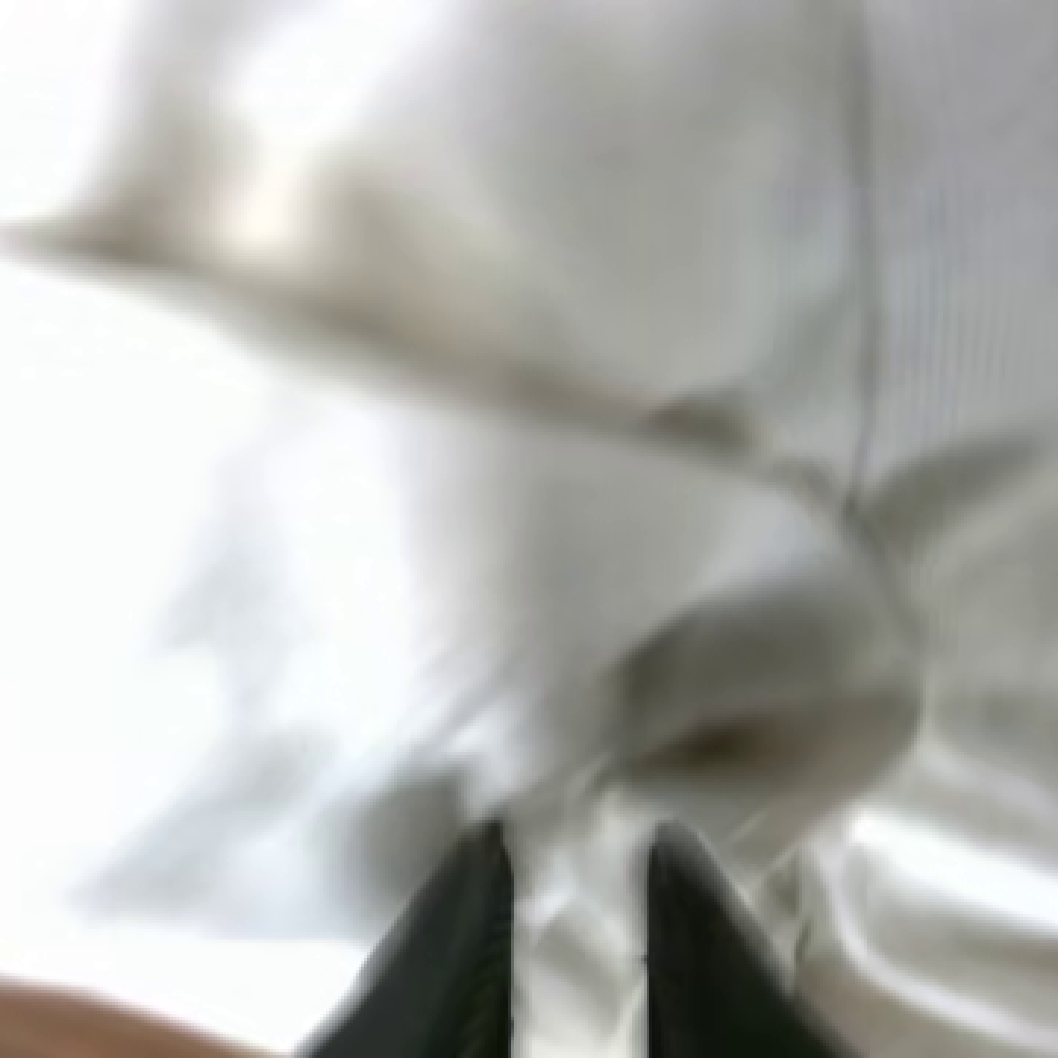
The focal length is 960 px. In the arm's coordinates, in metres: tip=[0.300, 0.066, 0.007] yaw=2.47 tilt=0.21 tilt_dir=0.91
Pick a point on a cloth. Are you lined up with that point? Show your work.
Cloth: at (856, 439)
Where the gripper would land: (580, 720)
Offset right in the picture ≈ 0.026 m
Offset up in the picture ≈ 0.037 m
Picture right, in the arm's axes = (cos(yaw), sin(yaw)) = (cos(2.47), sin(2.47)) = (-0.783, 0.622)
Picture up, in the arm's axes = (-sin(yaw), cos(yaw)) = (-0.622, -0.783)
Move = offset right × picture right + offset up × picture up = 0.026 × (-0.783, 0.622) + 0.037 × (-0.622, -0.783) = (-0.043, -0.013) m
Goal = tip + move = (0.300, 0.066) + (-0.043, -0.013) = (0.257, 0.053) m
Length of the move = √((-0.043)² + (-0.013)²) = 0.045 m
Lined up (within 0.02 m)? 0.045 ≥ 0.02, so no
